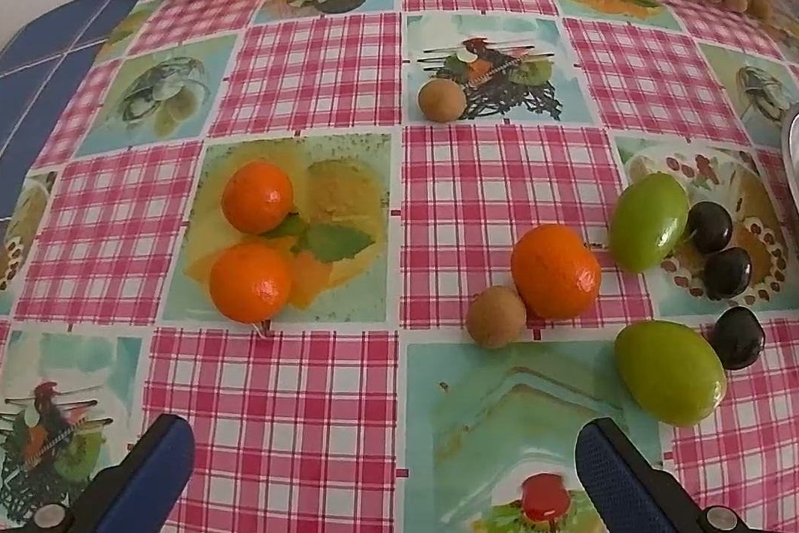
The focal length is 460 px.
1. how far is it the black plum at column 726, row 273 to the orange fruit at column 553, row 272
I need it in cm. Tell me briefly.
I get 10.1 centimetres.
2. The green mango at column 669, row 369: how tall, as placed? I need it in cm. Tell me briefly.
Its top is 3.0 centimetres up.
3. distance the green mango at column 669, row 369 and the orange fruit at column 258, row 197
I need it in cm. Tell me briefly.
Roughly 19.4 centimetres in a straight line.
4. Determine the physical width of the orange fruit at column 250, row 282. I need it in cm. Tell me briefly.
3.6 centimetres wide.
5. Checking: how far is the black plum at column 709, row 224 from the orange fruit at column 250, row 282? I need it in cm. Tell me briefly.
That's roughly 22.5 centimetres.
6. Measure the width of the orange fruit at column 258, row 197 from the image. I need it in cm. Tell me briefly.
I'd put it at 3.6 centimetres.
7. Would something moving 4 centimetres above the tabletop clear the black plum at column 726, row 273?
yes
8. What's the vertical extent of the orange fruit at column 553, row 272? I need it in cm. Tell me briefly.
I'd say 3.3 centimetres.
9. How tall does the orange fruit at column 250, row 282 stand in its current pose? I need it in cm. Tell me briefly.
It stands 2.9 centimetres high.
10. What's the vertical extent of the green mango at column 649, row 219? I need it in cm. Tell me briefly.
It stands 3.1 centimetres high.
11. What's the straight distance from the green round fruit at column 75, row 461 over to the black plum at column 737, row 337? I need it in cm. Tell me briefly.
I get 32.2 centimetres.
